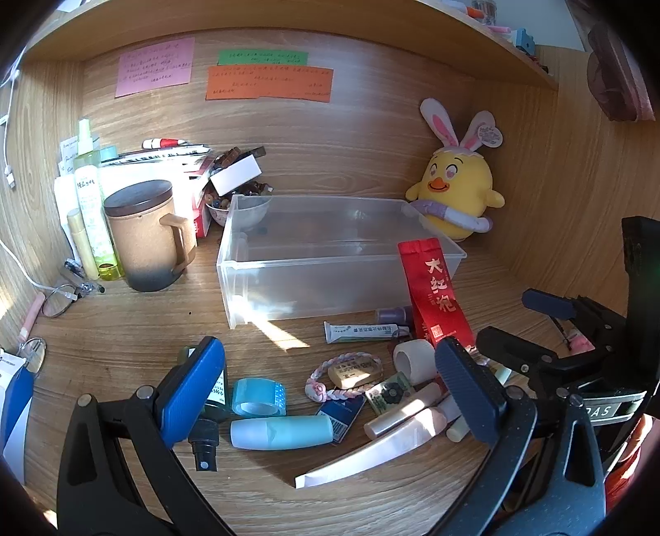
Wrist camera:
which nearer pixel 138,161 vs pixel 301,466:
pixel 301,466
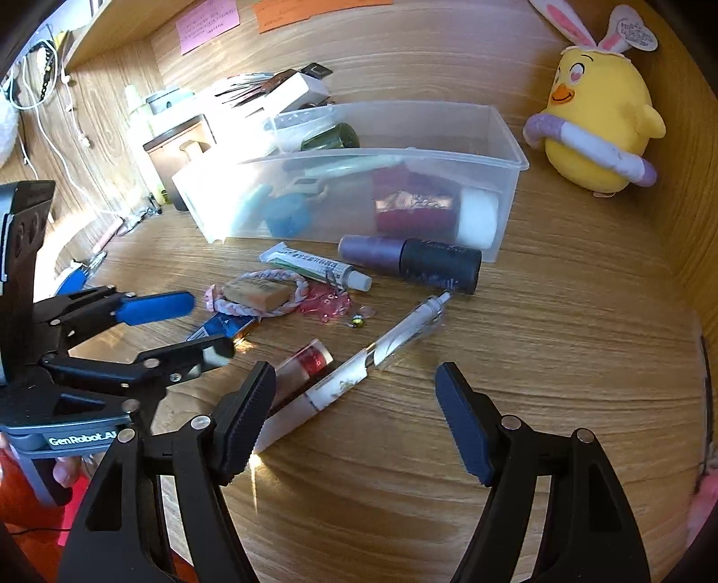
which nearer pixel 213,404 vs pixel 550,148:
pixel 213,404
